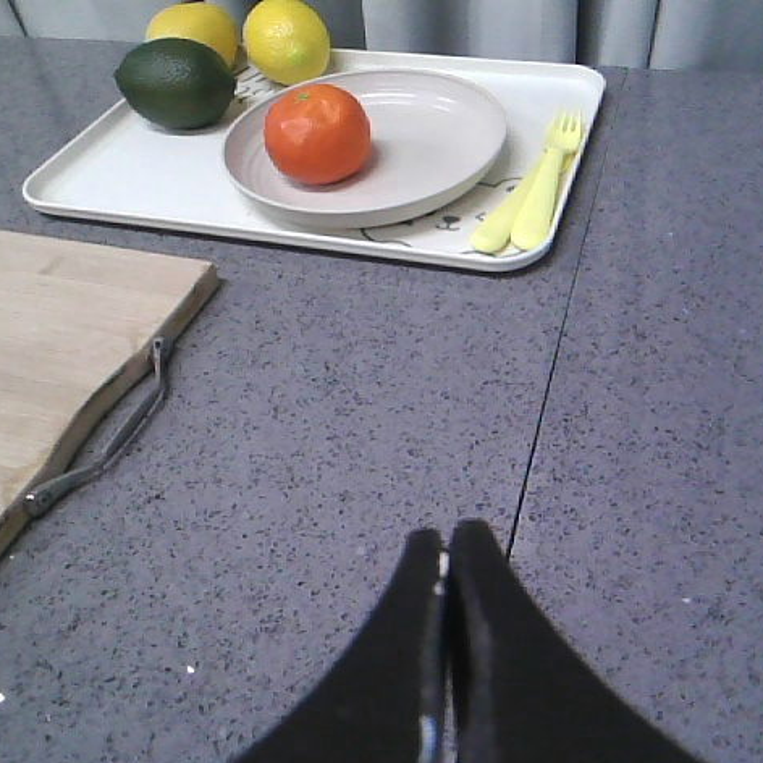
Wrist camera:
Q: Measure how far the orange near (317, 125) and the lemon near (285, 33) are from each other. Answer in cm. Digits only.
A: 15.7
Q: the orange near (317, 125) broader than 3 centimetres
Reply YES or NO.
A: YES
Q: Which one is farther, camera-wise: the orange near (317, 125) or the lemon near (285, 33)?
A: lemon
